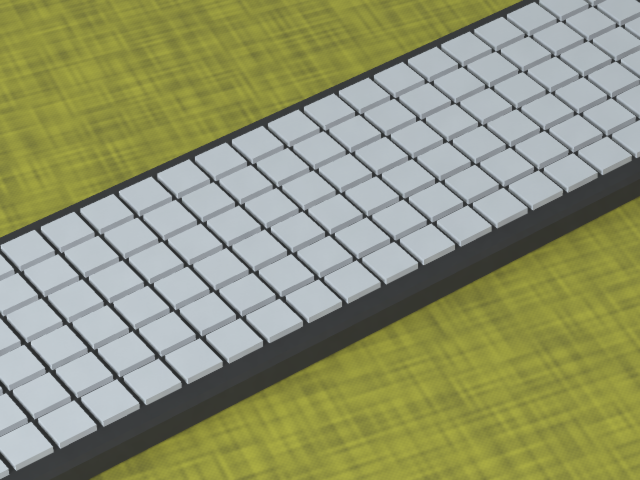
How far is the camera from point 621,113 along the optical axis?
101.5 centimetres

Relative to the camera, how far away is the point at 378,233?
0.959 meters

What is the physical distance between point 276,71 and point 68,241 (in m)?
0.159

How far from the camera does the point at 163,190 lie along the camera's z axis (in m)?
0.982

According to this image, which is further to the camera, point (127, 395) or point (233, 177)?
point (233, 177)

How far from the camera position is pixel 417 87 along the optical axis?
1.036 metres

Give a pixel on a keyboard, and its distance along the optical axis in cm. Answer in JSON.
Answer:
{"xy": [310, 231], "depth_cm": 96.1}

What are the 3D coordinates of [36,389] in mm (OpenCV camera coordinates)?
(-108, 57, 895)

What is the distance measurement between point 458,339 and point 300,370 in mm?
66

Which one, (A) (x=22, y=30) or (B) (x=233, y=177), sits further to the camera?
(A) (x=22, y=30)

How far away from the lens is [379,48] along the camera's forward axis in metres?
1.082

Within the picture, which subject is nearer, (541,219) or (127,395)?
(127,395)

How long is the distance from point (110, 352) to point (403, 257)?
12.7cm

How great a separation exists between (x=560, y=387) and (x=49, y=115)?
279 mm

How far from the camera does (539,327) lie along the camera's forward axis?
3.083 ft

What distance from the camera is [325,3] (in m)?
1.110

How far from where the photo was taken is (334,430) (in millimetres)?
899

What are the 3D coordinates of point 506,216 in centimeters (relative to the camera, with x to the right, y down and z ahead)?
(7.7, -1.0, 96.5)
